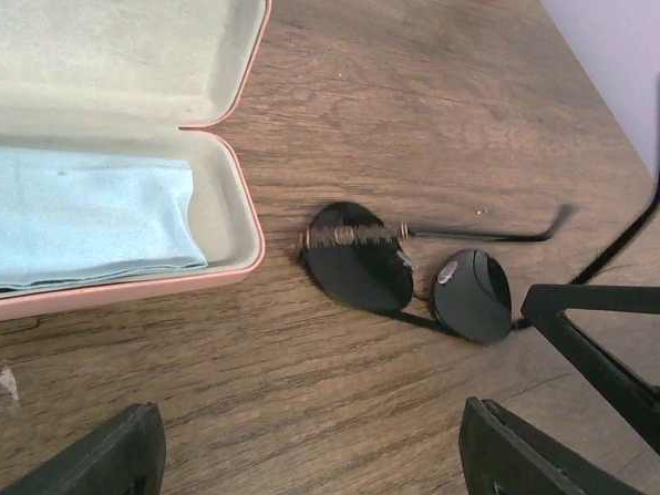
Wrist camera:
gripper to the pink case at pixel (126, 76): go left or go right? left
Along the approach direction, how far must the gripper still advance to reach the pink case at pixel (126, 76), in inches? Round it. 4 in
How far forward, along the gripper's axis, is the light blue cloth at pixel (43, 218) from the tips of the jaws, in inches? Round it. 3 in
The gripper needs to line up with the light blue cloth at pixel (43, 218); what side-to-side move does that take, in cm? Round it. 9 cm left
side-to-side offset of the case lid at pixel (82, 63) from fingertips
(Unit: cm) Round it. 8 cm left
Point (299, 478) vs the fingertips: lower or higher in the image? lower
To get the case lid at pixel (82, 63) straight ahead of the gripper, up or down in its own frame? up
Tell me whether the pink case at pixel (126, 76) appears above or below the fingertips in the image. above
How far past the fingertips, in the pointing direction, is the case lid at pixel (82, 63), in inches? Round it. 4 in
